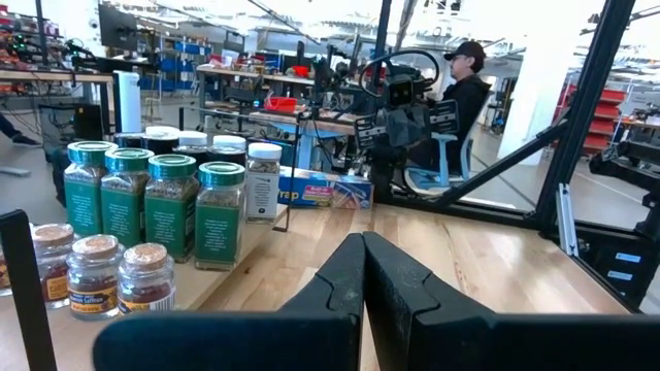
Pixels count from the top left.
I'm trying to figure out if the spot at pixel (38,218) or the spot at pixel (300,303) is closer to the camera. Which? the spot at pixel (300,303)
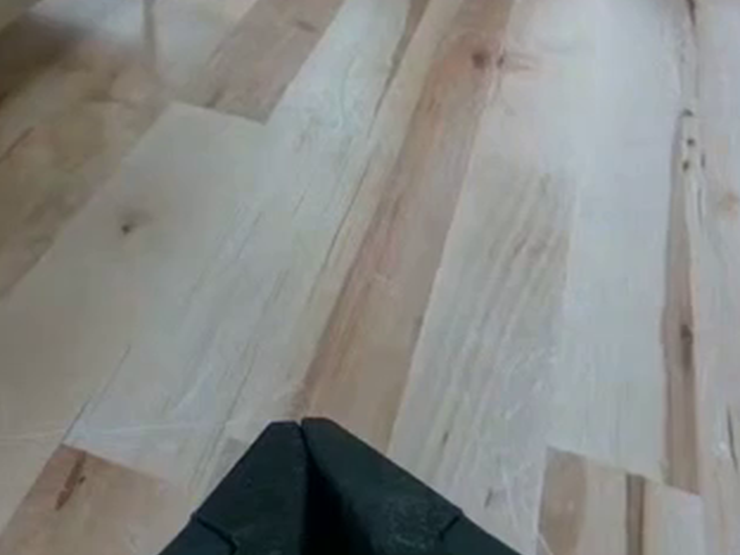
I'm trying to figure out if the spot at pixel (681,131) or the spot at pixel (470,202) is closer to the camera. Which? the spot at pixel (470,202)
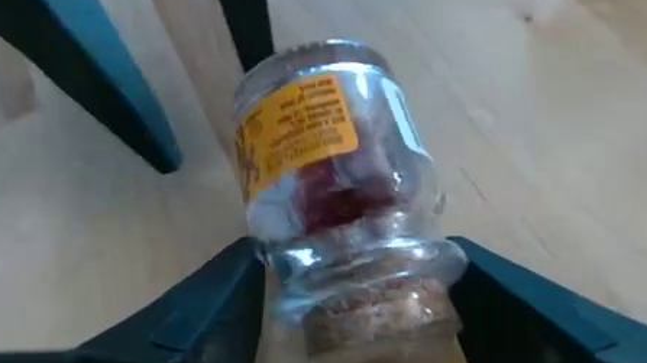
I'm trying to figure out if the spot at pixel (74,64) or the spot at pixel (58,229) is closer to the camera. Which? the spot at pixel (74,64)
